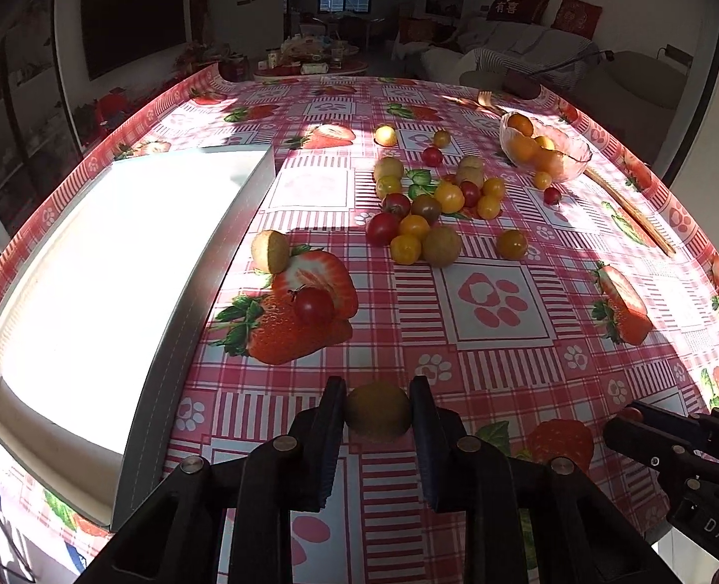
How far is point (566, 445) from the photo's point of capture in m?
0.12

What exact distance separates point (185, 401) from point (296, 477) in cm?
10.1

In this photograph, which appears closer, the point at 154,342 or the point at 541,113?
the point at 154,342

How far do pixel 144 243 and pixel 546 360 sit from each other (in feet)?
0.97

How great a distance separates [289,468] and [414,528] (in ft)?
0.25

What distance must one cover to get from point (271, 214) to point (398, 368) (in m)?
0.15

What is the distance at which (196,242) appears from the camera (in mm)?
203

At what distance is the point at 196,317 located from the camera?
150 mm

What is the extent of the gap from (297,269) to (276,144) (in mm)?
205

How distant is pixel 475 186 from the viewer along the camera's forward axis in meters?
0.24

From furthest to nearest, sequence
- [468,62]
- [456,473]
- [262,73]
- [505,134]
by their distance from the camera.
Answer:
[262,73]
[468,62]
[505,134]
[456,473]

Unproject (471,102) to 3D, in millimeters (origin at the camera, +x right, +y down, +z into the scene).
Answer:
(212, -376, 497)

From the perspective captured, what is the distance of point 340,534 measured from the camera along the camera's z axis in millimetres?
100

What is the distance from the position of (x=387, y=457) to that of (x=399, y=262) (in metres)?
0.12

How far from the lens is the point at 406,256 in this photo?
189mm

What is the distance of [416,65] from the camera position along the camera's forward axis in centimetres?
225.0

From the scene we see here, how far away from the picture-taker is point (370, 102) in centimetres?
43.8

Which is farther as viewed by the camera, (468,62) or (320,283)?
(468,62)

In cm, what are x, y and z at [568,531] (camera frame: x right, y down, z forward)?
(4.1, 4.7, 3.7)

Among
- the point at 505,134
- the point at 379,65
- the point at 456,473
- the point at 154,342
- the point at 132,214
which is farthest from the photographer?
the point at 379,65

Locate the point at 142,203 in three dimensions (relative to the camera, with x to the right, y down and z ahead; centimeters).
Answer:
(-20.9, -8.7, 23.5)

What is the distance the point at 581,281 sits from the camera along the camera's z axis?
19.9cm

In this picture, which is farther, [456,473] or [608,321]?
[608,321]
